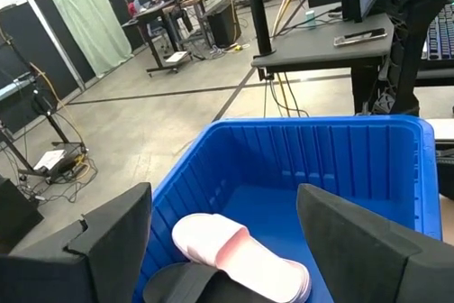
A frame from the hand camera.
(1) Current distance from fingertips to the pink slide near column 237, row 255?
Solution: about 0.449m
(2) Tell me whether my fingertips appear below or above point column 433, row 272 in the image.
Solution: above
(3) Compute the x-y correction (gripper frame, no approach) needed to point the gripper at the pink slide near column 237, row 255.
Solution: right by 0.057m / down by 0.307m
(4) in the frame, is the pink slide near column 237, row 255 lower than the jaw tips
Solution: yes
